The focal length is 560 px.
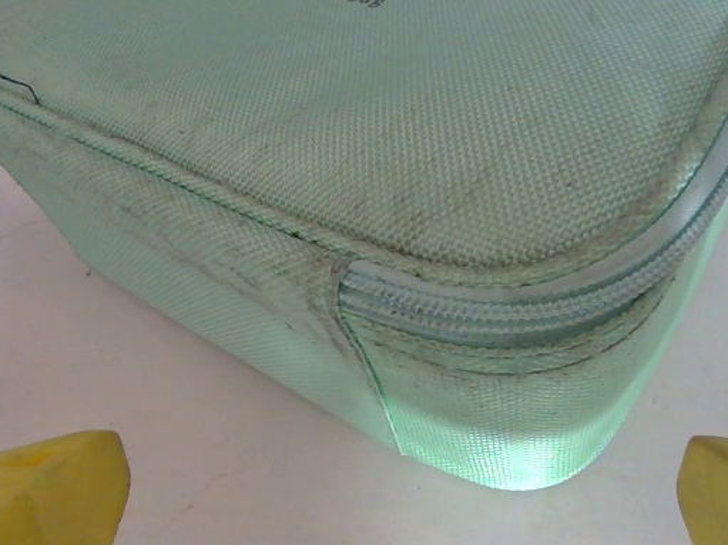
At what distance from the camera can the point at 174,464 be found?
0.582ft

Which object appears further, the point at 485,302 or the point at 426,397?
the point at 426,397

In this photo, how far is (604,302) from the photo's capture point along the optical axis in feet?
0.288

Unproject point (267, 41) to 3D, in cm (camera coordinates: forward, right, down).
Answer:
(15.6, -2.7, -6.5)

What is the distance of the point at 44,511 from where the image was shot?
0.255 ft

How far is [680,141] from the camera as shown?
0.095 meters

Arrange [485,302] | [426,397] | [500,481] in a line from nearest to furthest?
1. [485,302]
2. [426,397]
3. [500,481]

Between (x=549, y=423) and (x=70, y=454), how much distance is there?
87mm

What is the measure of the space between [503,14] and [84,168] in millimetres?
113

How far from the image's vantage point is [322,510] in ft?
0.523

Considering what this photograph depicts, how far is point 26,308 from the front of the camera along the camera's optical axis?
23.4 cm

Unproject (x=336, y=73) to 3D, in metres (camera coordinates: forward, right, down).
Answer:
(0.137, -0.007, -0.049)

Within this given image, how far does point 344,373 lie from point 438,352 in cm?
4.1

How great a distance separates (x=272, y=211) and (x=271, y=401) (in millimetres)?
91

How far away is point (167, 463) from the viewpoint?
7.02 inches

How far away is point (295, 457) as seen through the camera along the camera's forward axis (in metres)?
0.171

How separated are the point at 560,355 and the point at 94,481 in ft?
0.255

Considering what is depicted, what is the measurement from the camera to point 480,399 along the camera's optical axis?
10.7cm

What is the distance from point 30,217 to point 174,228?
0.181 metres

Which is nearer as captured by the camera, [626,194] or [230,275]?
[626,194]

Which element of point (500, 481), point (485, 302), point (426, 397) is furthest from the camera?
point (500, 481)

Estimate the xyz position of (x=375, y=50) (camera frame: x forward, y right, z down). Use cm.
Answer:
(14.1, 0.3, -5.7)

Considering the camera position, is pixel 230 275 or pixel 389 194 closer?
pixel 389 194
